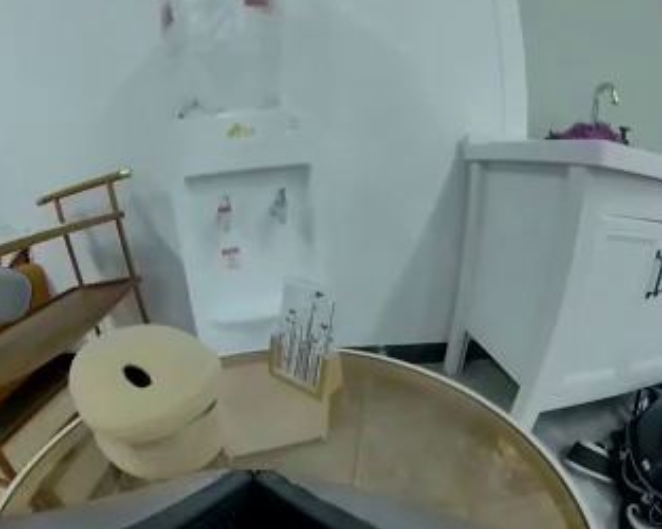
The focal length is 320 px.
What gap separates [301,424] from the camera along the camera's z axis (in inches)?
15.59

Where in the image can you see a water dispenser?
[246,238]

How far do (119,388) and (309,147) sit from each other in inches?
20.67

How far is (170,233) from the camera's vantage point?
98.5 cm

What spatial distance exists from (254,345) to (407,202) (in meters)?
0.663

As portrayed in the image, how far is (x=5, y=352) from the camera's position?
450 mm

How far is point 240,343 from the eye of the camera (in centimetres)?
64.7

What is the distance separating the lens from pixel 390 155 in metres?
0.988

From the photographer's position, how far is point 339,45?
34.88 inches

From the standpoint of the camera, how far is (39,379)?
76.7 cm

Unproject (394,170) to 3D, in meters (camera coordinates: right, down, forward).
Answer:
(0.198, -0.289, 1.003)

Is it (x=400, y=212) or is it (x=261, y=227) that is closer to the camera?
(x=261, y=227)

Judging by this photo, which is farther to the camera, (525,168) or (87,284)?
(87,284)

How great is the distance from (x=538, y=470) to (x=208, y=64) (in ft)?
2.702

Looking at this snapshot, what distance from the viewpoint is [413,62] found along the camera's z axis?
3.025 ft

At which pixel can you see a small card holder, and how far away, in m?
(303, 337), 0.406 m

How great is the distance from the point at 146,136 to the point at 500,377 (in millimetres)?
1485

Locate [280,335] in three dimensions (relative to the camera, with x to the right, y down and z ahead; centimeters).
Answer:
(-6.8, 9.7, 42.9)
